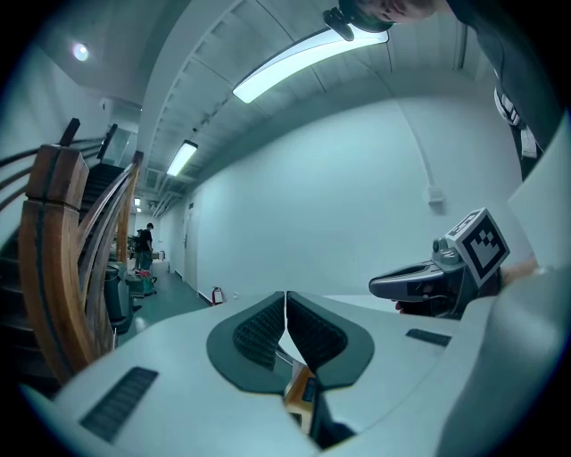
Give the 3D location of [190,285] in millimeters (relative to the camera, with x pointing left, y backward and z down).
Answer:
(2026, -2445, 1325)

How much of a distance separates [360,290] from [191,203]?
11.508 feet

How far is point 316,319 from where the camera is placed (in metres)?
0.07

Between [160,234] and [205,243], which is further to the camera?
[160,234]

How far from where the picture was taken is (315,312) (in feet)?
0.23

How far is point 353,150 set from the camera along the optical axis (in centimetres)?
88.2

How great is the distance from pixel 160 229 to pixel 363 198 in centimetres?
630.5

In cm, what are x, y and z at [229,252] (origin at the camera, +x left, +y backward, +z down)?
(68.4, -161.8, 35.3)

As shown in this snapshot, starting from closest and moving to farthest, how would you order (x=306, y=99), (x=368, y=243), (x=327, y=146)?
1. (x=368, y=243)
2. (x=327, y=146)
3. (x=306, y=99)

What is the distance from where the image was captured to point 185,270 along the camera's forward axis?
8.883 ft

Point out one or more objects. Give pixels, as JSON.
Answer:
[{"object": "drawer", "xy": [299, 393]}]

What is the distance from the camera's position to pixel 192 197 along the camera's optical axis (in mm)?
2816

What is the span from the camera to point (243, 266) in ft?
4.71

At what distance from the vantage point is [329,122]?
3.337ft

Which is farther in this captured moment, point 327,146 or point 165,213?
point 165,213

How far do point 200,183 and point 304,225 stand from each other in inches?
105.50

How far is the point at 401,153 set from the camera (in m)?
0.68

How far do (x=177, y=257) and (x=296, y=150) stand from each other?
403.7 centimetres
